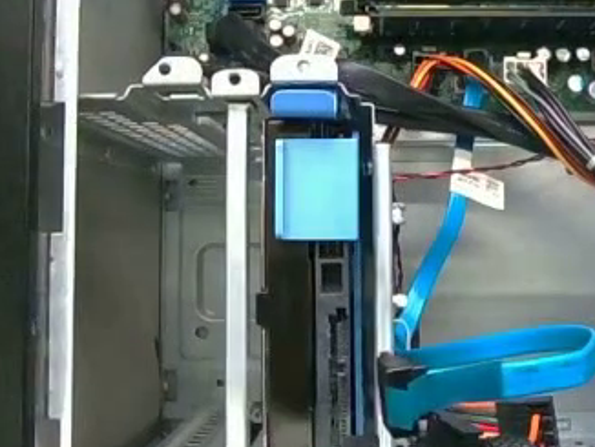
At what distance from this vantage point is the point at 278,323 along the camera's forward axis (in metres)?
0.193

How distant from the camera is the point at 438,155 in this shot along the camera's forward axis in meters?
0.327

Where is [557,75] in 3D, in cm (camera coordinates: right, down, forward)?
(11.9, -6.8, 31.6)

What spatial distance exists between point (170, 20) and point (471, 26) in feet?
0.449

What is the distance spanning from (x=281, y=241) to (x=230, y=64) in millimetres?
122

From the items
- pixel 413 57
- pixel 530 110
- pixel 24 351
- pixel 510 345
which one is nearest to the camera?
pixel 24 351

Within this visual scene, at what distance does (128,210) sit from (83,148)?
2.09 inches

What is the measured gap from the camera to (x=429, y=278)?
273mm

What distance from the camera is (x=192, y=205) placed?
35.0 cm

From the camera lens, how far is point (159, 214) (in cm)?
34.6

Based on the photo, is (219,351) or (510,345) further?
(219,351)

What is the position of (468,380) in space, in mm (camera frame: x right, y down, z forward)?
(36, 33, 149)

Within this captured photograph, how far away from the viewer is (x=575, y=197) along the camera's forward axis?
0.335 meters

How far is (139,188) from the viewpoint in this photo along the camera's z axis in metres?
0.316

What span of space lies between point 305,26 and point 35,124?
177 mm

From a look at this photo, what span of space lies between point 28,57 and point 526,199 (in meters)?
0.237

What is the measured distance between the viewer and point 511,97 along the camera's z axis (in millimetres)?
272

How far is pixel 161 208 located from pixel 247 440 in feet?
0.577

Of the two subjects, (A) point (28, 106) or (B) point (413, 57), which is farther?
(B) point (413, 57)

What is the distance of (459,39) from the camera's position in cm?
31.4

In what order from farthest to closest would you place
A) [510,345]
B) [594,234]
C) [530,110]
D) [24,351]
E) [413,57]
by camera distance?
[594,234]
[413,57]
[530,110]
[510,345]
[24,351]

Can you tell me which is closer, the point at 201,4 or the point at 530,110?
the point at 530,110

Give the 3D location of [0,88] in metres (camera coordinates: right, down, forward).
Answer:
(-0.070, -0.032, 0.179)
